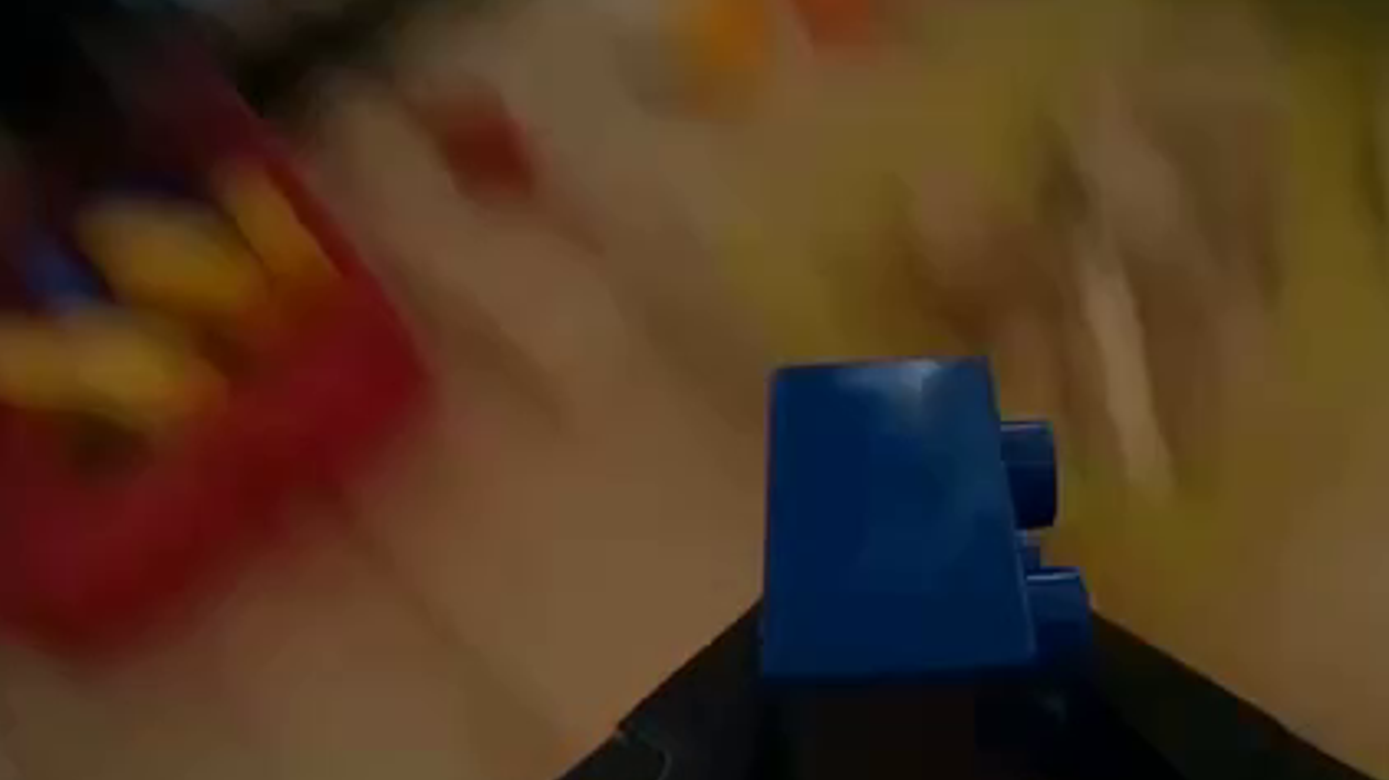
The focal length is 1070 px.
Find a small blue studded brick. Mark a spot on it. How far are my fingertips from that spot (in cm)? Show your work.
Where the fingertips would meet: at (929, 635), depth ≈ 10.9 cm
Small blue studded brick: at (900, 528), depth ≈ 8.5 cm
Forward = object depth - fingertip depth = 8.5 - 10.9 = -2.4 cm
Right of the fingertips ≈ -0.5 cm
Down from the fingertips ≈ -1.3 cm
Distance = √(forward² + right² + down²) = √((-2.4)² + (-0.5)² + (-1.3)²) = 2.8 cm
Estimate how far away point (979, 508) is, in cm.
8.6
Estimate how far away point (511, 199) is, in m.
0.496
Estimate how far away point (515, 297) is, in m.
0.453
